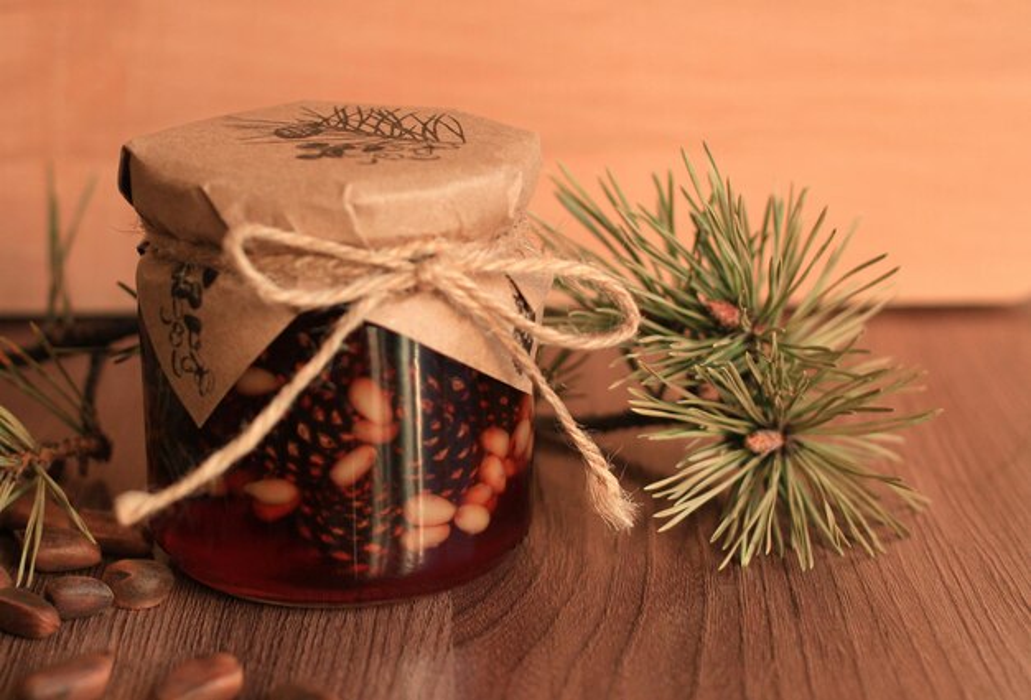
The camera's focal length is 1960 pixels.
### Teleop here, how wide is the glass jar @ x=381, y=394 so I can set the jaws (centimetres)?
6.2 cm.

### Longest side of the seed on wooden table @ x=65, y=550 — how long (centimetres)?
1.5 cm.

